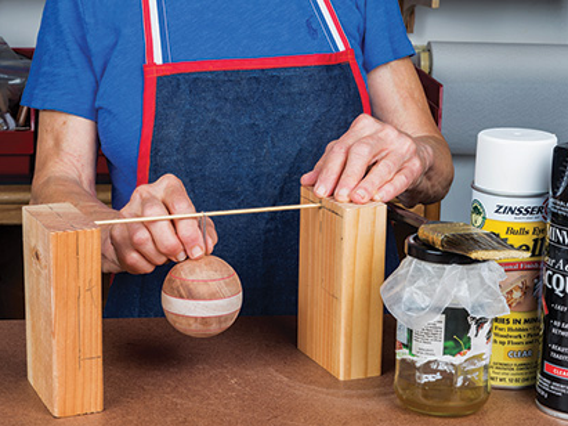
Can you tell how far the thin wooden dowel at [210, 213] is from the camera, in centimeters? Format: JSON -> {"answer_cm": 106.4}
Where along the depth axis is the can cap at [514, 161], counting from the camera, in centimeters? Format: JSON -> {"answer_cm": 101.7}
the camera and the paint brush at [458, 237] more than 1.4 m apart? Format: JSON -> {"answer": false}
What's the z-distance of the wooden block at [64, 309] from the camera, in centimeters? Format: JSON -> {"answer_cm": 100.2}
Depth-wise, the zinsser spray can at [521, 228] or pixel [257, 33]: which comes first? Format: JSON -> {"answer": "zinsser spray can at [521, 228]"}
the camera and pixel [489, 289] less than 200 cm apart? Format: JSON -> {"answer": true}
